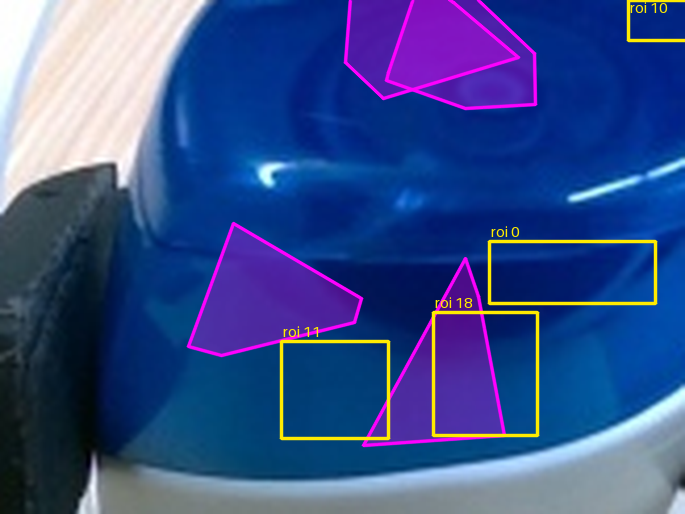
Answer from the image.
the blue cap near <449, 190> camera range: 63 mm
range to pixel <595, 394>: 73 mm
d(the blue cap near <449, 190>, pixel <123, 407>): 36 mm
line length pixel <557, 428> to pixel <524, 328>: 10 mm
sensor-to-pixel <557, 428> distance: 74 mm
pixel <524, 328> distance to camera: 69 mm
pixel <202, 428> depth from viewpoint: 75 mm
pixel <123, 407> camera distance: 80 mm
